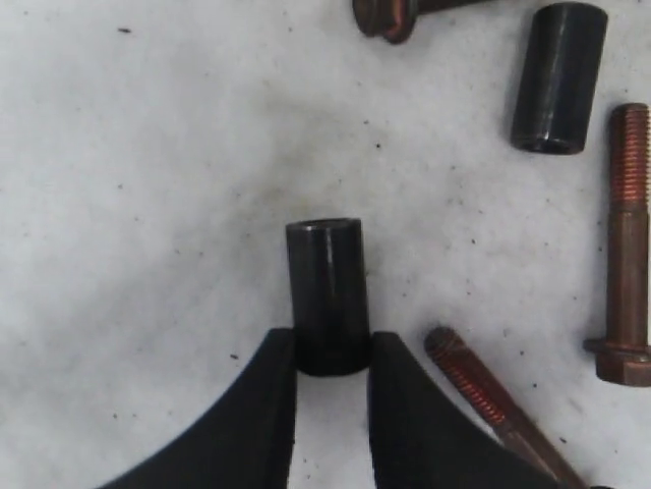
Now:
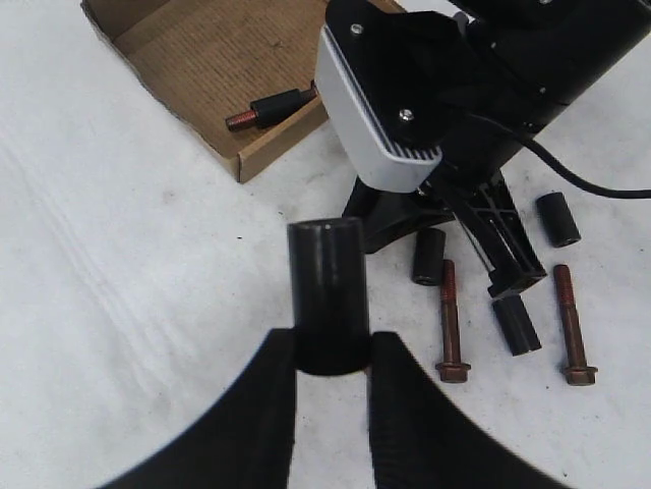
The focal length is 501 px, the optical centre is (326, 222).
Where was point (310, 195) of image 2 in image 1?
out of view
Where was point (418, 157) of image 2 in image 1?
moved
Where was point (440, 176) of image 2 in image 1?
out of view
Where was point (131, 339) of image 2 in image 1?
out of view
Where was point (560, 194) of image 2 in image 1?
out of view
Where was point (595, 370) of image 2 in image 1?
out of view
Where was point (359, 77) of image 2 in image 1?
moved
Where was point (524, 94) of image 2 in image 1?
moved
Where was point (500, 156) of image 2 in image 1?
moved
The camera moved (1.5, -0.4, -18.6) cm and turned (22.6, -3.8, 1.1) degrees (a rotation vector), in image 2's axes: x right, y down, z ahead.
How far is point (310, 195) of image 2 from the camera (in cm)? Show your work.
Same point in image 1: out of view, so can't triangulate
Estimated depth ≈ 32.8 cm
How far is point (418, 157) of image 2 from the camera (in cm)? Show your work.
Same point in image 1: it moved, so can't triangulate
Estimated depth ≈ 17.5 cm
